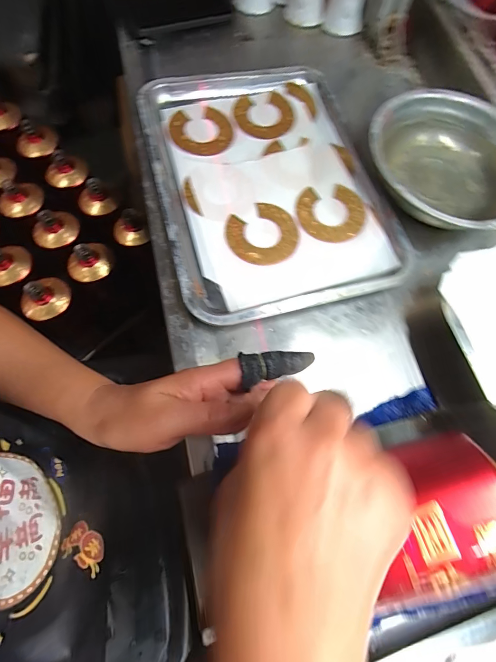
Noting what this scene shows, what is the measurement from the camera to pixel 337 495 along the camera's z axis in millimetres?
135

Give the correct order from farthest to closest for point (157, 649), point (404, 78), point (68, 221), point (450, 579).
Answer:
point (68, 221), point (404, 78), point (157, 649), point (450, 579)

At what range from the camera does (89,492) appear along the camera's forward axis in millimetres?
290

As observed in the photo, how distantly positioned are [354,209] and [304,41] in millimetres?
361

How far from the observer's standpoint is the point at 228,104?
0.449 meters

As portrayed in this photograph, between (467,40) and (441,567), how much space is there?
2.306 feet

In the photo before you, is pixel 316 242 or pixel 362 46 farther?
pixel 362 46

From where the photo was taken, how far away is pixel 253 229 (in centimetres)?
38.0

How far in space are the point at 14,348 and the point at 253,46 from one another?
57.8cm

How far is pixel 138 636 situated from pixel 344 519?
0.264m

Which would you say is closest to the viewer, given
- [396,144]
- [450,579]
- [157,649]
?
[450,579]

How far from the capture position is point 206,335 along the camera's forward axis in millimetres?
339

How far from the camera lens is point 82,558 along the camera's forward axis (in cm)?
23.4

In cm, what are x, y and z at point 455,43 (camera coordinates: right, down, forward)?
(32.2, -44.6, 48.8)

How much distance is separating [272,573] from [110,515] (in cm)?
21.7

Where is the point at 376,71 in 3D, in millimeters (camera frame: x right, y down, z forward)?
(203, -410, 503)

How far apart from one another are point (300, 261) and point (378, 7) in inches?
17.70

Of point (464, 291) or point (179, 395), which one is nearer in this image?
point (179, 395)

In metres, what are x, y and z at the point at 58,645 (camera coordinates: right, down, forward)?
(-0.106, 0.176, 0.200)

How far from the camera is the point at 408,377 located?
345mm

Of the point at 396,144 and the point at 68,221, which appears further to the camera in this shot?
the point at 68,221

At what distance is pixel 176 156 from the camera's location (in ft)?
1.320

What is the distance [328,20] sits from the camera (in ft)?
1.644
